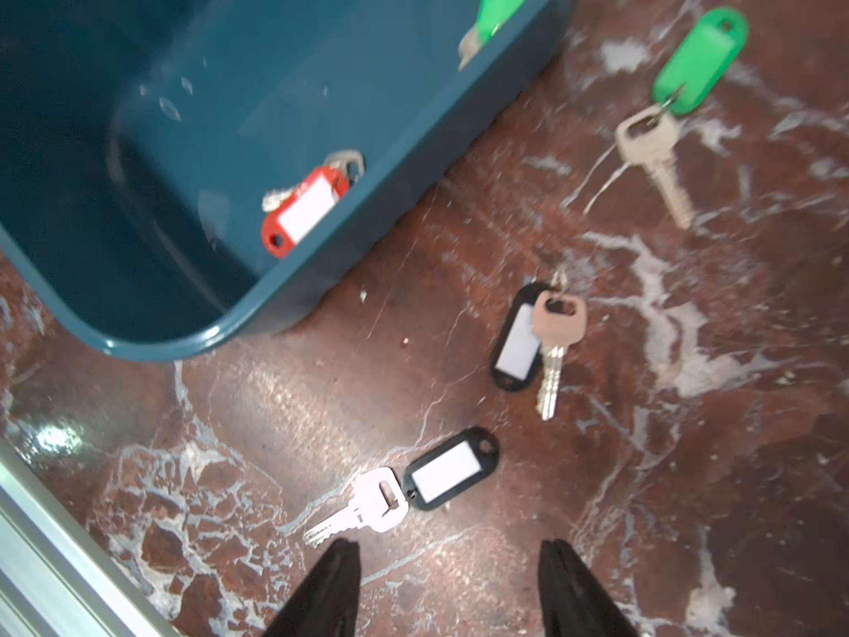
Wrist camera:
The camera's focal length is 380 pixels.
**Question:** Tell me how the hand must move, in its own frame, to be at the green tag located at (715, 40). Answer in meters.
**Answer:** It's 0.116 m right, 0.123 m up and 0.141 m forward in the gripper's frame.

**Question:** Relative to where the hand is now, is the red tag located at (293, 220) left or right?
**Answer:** Hmm, left.

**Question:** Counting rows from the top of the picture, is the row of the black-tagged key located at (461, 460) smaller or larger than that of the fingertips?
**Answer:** The row number is smaller for the black-tagged key located at (461, 460).

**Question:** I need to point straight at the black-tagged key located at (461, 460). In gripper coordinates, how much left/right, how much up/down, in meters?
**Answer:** Go 0.005 m right and 0.036 m down.

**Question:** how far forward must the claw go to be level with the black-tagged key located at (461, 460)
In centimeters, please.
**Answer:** That'd be 6.9 cm.

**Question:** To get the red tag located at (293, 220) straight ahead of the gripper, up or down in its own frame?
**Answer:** For pointing at the red tag located at (293, 220), the required vertical shift in the gripper frame is up.

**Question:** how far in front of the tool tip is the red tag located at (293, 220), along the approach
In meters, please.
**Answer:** 0.120 m in the pointing direction.

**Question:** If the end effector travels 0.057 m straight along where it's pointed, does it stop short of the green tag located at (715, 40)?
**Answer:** yes

